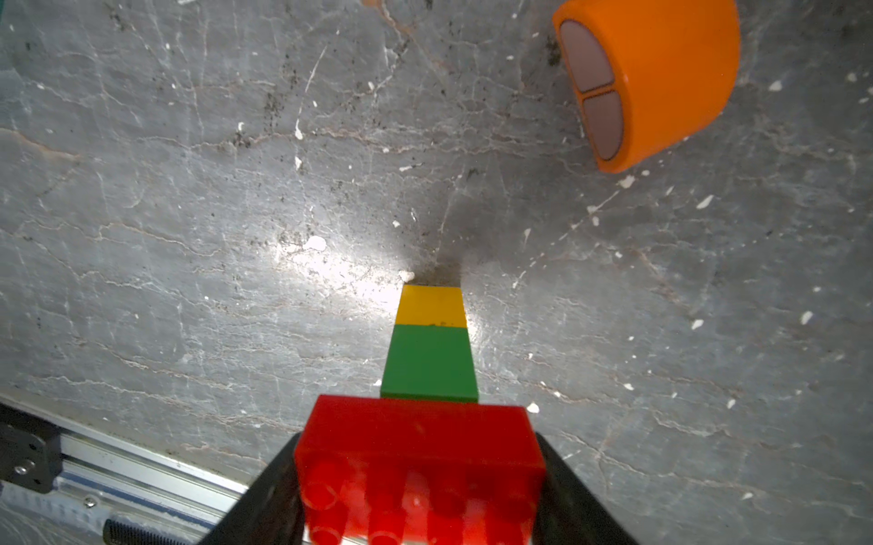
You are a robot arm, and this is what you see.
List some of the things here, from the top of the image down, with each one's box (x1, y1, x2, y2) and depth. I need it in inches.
1. orange toy: [552, 0, 740, 173]; 3.8 in
2. green toy brick: [380, 324, 478, 403]; 4.4 in

